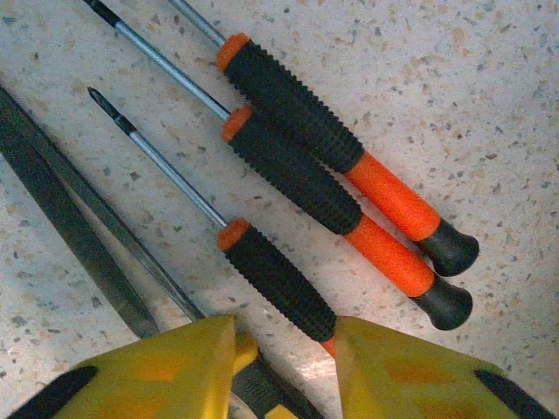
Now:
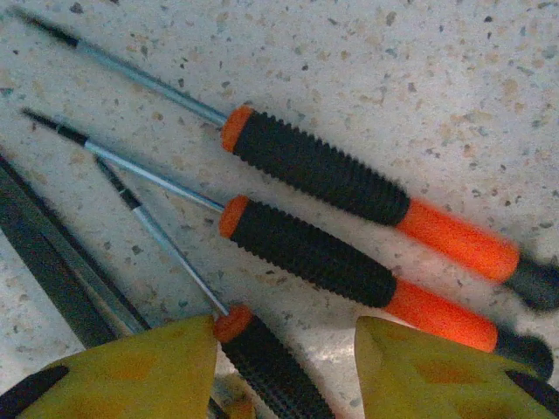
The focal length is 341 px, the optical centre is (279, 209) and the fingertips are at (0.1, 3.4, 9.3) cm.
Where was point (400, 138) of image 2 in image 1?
[369, 76]
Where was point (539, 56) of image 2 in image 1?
[480, 9]
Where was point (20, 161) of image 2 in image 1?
[21, 88]
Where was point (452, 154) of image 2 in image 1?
[413, 91]
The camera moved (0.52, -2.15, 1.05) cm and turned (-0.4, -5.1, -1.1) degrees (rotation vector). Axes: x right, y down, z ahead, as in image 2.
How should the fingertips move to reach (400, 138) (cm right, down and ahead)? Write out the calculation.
Match in image 1: (369, 76)
Lens distortion: small
With the camera's turn undone = (369, 76) rotated by (0.4, 5.1, 1.1) degrees = (405, 72)
Parallax in y = 72 - 138 = -66 px
Pixels from centre = 72 - 209 = -137 px
Depth = (focal length × move down - pixels from centre × move ahead) / parallax = (341 × (-2.15) - (-137) × 1.05) / (-66) = (-733.15 - (-143.85)) / (-66) = -589.3 / (-66) = 8.9 cm
Right of the camera = (x - centre x) × depth / focal length = (400 - 279) × 8.9 / 341 = 3.2 cm
Down from the camera = (y - centre y) × depth / focal length = (138 - 209) × 8.9 / 341 = -1.9 cm
From the fingertips = (right, down, depth) - fingertips = (3.2, -1.9, 8.9) - (0.1, 3.4, 9.3) = (3.1, -5.3, -0.4) cm
Would closing now pinch that exact spot? no
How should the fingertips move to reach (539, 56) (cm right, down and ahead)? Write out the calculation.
Match in image 1: (480, 9)
Lens distortion: small
With the camera's turn undone = (480, 9) rotated by (0.4, 5.1, 1.1) degrees = (528, -2)
Parallax in y = -2 - 56 = -58 px
Pixels from centre = -2 - 209 = -211 px
Depth = (focal length × move down - pixels from centre × move ahead) / parallax = (341 × (-2.15) - (-211) × 1.05) / (-58) = (-733.15 - (-221.55)) / (-58) = -511.6 / (-58) = 8.8 cm
Right of the camera = (x - centre x) × depth / focal length = (539 - 279) × 8.8 / 341 = 6.7 cm
Down from the camera = (y - centre y) × depth / focal length = (56 - 209) × 8.8 / 341 = -3.9 cm
From the fingertips = (right, down, depth) - fingertips = (6.7, -3.9, 8.8) - (0.1, 3.4, 9.3) = (6.6, -7.3, -0.5) cm
Would closing now pinch that exact spot? no
